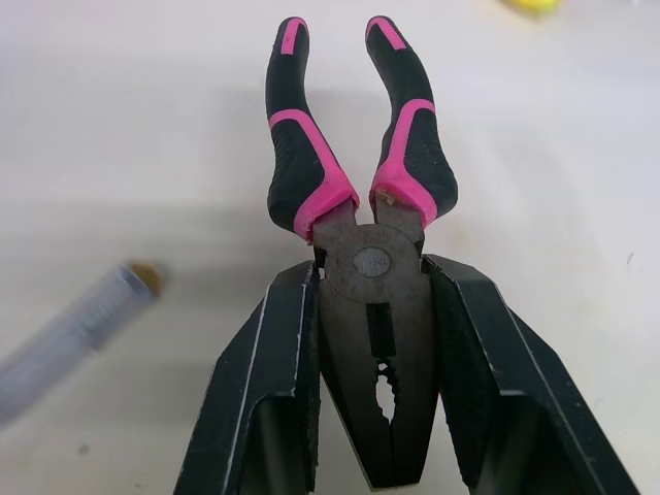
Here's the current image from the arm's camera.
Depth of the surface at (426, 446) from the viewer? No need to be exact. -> 0.08 meters
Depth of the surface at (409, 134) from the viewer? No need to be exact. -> 0.11 meters
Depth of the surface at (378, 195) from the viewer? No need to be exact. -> 0.10 meters
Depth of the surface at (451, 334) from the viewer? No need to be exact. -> 0.07 meters
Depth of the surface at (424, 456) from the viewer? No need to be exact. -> 0.08 meters
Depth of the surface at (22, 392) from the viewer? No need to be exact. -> 0.12 meters
